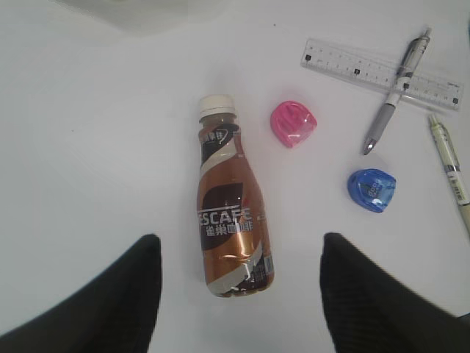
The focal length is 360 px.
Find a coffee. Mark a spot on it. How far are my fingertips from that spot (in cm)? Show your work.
Where the fingertips would meet: pixel (242, 260), depth ~ 12.0 cm
Coffee: pixel (231, 221), depth ~ 28.1 cm
Forward = object depth - fingertip depth = 28.1 - 12.0 = 16.1 cm
Right of the fingertips ~ -0.5 cm
Down from the fingertips ~ 1.3 cm
Straight-line distance = sqrt(forward**2 + right**2 + down**2) = sqrt(16.1**2 + (-0.5)**2 + 1.3**2) = 16.2 cm
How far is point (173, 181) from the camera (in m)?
0.335
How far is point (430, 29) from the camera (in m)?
0.373
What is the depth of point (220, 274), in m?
0.281
